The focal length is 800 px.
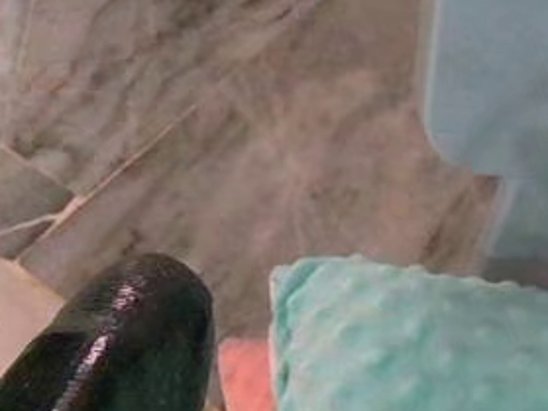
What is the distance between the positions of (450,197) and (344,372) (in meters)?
0.64

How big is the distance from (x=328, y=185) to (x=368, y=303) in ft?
1.93

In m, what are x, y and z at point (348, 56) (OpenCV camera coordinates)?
(0.097, -0.191, 1.040)

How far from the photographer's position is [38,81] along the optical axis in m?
0.98

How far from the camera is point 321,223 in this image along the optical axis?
89.8 centimetres

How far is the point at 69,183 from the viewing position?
90.7 centimetres

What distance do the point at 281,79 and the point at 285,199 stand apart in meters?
0.18

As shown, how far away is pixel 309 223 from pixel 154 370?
2.671 ft

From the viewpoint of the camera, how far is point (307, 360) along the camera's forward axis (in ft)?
1.07

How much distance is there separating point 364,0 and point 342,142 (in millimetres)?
247

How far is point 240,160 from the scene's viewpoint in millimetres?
938

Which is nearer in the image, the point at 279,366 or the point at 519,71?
the point at 519,71

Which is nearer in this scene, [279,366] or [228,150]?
[279,366]

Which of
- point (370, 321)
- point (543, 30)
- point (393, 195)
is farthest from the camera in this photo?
point (393, 195)

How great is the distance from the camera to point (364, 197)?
3.018 ft

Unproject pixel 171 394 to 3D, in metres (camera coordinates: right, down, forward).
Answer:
(-0.011, 0.021, 0.091)

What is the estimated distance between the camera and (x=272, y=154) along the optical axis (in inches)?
37.25

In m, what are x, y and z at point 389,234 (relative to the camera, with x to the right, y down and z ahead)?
(0.130, 0.034, 0.893)

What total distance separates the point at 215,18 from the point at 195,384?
993 millimetres

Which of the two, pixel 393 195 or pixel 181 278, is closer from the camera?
pixel 181 278

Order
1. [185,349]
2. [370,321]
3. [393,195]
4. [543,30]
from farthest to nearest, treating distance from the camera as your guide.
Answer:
[393,195] → [370,321] → [543,30] → [185,349]

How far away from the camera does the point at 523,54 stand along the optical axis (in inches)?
11.02

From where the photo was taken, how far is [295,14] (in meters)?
1.07
